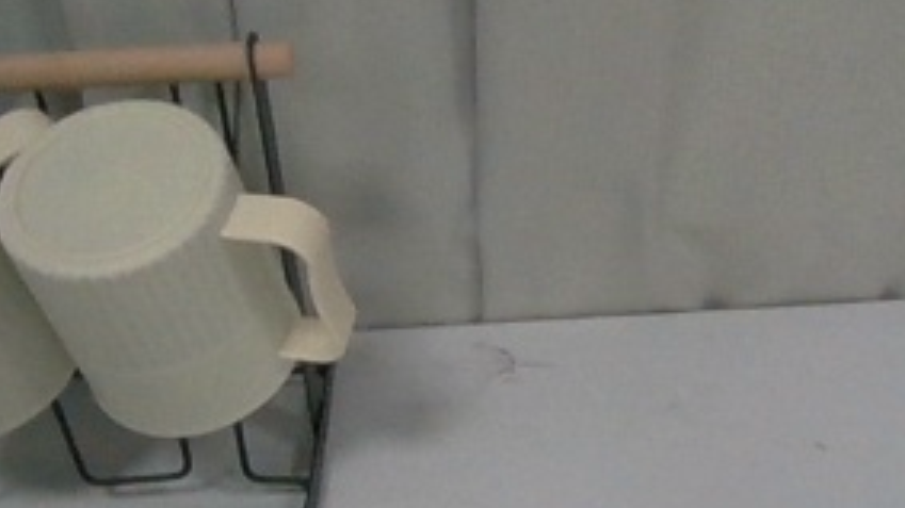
Suppose the picture is rotated 270 degrees counterclockwise. Is the cup then in the bottom or top half?
Answer:
Top
If you kept only the pixel columns with index above width / 2, would the cup still be visible?
Answer:
No
